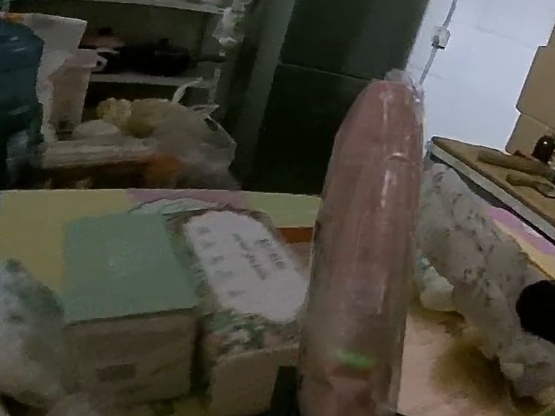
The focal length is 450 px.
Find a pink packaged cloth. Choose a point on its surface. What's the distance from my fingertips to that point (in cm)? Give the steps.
Where the fingertips would meet: at (328, 379), depth ≈ 13.1 cm
Pink packaged cloth: at (356, 311), depth ≈ 7.8 cm
Ahead = object depth − fingertip depth = 7.8 − 13.1 = -5.3 cm
Right of the fingertips ≈ 0.5 cm
Down from the fingertips ≈ -2.6 cm
Total distance = √(ahead² + right² + down²) = √((-5.3)² + 0.5² + (-2.6)²) = 5.9 cm
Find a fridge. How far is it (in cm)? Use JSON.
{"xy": [332, 17], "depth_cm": 173.0}
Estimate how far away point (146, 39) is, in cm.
171.8
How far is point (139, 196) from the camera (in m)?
0.406
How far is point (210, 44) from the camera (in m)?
1.735
